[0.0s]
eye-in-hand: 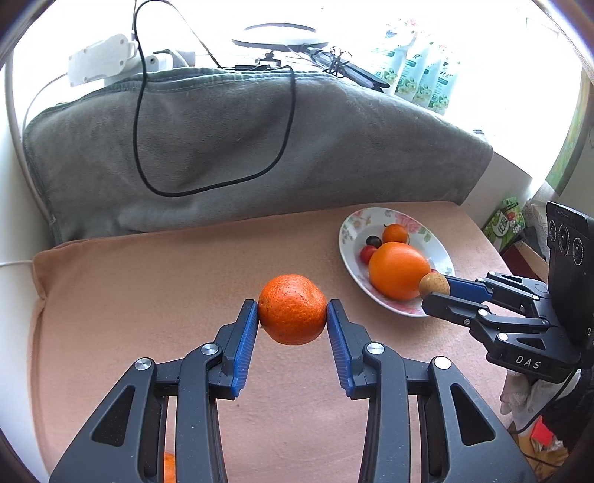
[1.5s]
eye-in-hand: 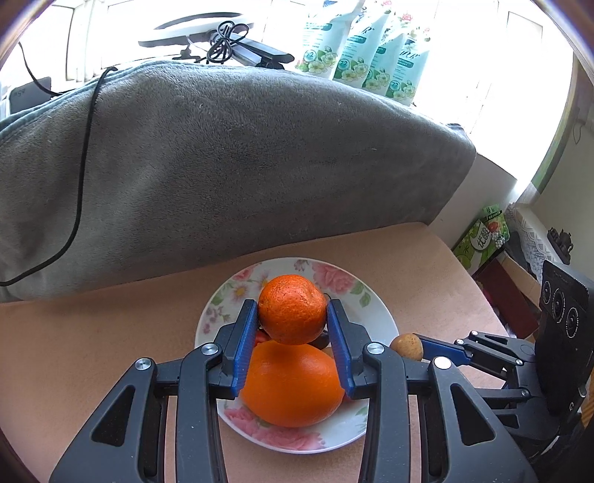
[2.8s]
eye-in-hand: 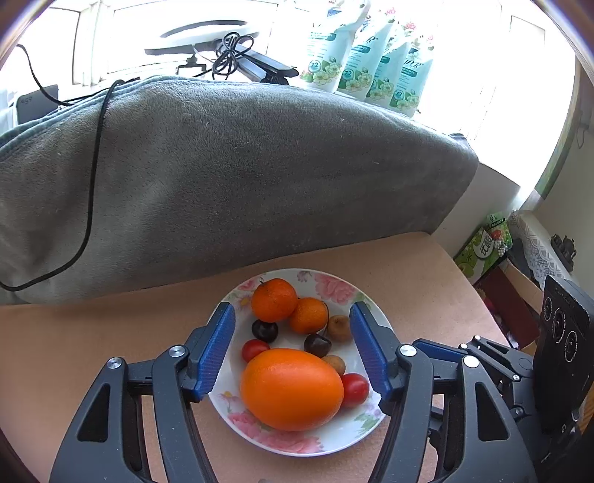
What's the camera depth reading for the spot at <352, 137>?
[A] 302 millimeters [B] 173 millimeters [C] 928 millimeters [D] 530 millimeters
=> [B]
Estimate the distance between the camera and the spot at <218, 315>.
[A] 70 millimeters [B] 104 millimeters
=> [B]
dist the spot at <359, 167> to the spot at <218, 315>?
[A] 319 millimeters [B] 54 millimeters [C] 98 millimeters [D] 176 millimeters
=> [D]
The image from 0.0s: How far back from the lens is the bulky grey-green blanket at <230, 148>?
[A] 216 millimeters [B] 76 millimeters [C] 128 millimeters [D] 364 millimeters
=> [A]
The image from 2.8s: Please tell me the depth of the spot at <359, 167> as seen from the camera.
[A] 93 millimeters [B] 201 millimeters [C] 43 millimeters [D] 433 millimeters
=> [B]
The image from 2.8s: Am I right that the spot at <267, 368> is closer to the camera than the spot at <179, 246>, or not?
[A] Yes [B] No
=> [A]
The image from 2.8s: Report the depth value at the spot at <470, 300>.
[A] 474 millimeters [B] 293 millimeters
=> [B]
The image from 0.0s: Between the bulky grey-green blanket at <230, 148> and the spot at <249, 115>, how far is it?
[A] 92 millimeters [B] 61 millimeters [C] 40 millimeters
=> [C]
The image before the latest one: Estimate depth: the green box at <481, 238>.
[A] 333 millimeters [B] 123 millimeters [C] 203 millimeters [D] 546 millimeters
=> [D]
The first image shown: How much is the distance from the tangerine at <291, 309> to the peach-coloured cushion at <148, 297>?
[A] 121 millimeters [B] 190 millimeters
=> [B]
